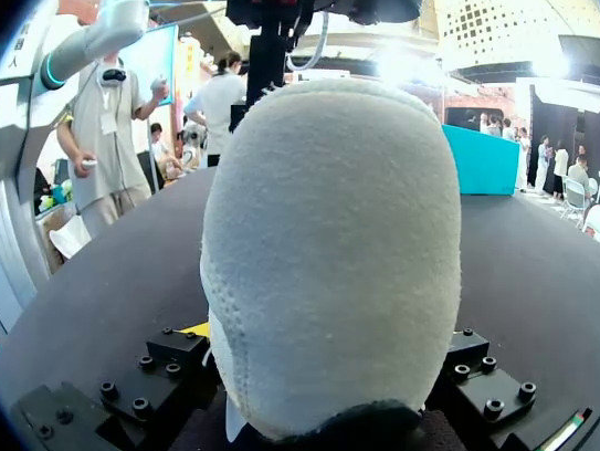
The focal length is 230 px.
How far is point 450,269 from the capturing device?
0.158 feet

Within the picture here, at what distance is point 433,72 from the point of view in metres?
4.119

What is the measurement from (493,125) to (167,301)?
617.9 centimetres

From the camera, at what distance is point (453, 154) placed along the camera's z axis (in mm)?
360

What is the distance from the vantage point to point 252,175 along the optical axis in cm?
5.1

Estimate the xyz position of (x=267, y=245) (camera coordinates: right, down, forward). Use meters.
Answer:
(-0.007, 0.004, 0.049)

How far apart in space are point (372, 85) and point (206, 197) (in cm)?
45.9

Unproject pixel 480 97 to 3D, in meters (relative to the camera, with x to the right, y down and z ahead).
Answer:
(4.460, -3.358, 3.908)

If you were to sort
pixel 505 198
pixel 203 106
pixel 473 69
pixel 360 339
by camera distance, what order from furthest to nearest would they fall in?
pixel 473 69 → pixel 203 106 → pixel 505 198 → pixel 360 339

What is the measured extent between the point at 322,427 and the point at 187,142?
450.9 centimetres

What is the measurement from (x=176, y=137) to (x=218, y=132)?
3.036 meters

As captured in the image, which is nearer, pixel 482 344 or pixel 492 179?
pixel 482 344

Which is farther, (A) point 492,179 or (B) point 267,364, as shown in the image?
(A) point 492,179

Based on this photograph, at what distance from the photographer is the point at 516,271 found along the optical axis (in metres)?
0.157

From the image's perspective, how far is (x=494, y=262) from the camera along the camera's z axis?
7.03 inches

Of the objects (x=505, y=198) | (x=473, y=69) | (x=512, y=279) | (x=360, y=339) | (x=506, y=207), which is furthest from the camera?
(x=473, y=69)

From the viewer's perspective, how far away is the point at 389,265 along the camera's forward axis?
0.045 metres

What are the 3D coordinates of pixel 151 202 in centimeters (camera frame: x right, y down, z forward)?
(-35.0, -5.6, 46.7)

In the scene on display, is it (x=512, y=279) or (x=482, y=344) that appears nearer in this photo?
(x=482, y=344)

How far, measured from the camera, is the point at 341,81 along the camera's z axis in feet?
0.171

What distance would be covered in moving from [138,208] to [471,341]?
1.920 feet

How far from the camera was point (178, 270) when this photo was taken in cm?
20.8

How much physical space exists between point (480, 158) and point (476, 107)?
5944 mm
